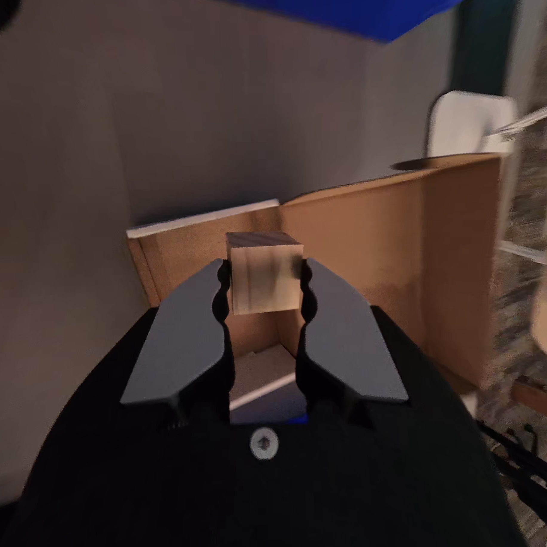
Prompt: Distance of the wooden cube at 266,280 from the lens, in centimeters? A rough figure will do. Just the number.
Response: 13

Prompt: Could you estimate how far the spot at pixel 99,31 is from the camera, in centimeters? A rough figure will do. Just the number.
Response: 16

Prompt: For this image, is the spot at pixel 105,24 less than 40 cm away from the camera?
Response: yes

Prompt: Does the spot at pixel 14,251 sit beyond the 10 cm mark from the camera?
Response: yes

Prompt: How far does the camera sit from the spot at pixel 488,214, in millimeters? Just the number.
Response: 142

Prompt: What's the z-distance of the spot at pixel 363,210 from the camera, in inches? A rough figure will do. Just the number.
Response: 7

